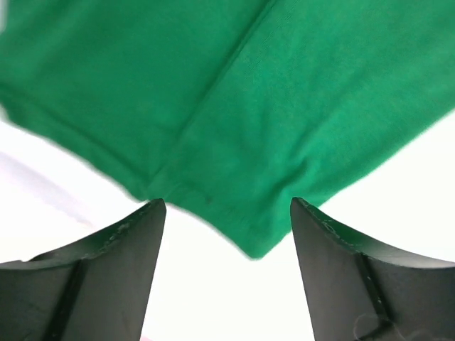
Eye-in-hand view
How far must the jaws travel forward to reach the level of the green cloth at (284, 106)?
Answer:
0.036 m.
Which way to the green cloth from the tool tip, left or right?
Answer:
Right.
